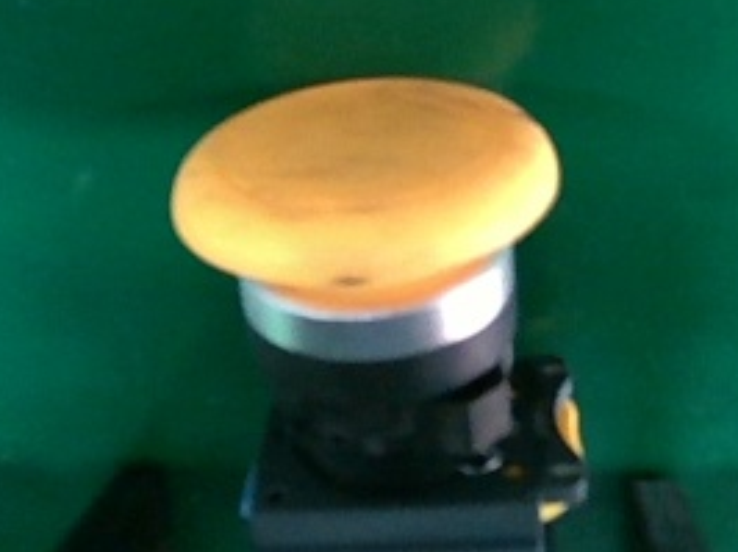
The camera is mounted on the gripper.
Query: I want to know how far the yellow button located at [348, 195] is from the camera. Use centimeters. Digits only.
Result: 11.2
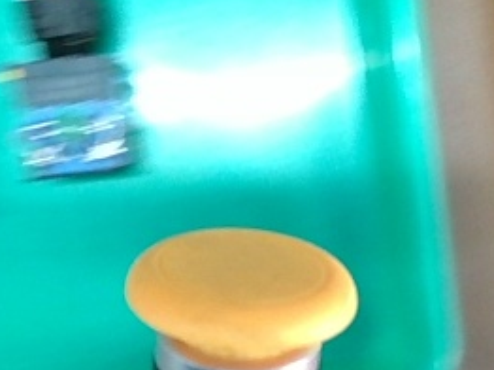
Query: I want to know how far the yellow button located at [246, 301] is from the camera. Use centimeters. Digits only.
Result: 12.4
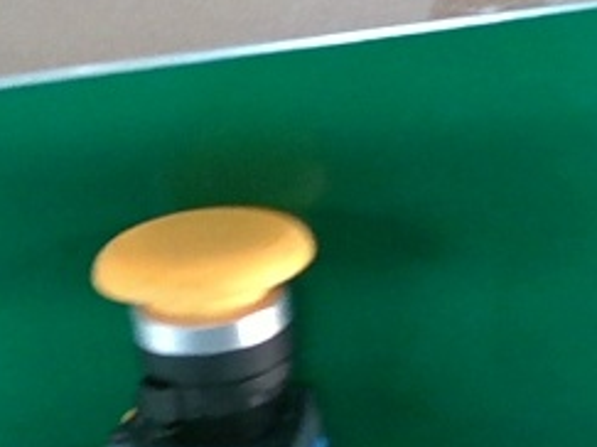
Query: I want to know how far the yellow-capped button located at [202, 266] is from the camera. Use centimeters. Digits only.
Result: 16.8
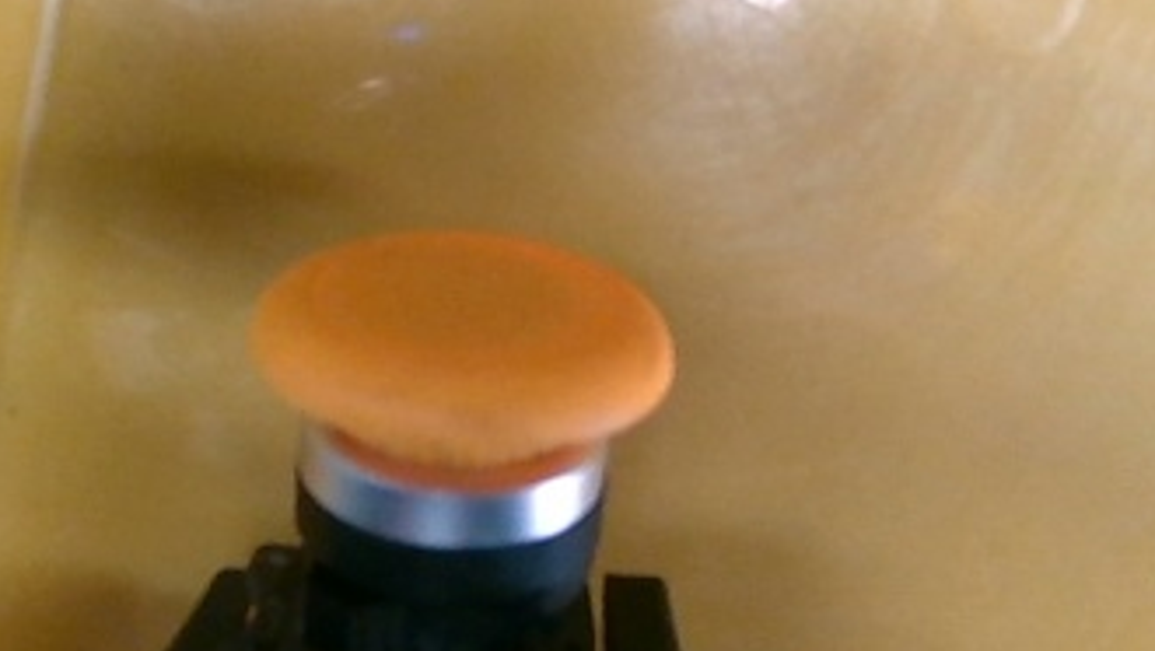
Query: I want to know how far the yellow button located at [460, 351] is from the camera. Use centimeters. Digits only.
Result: 12.3
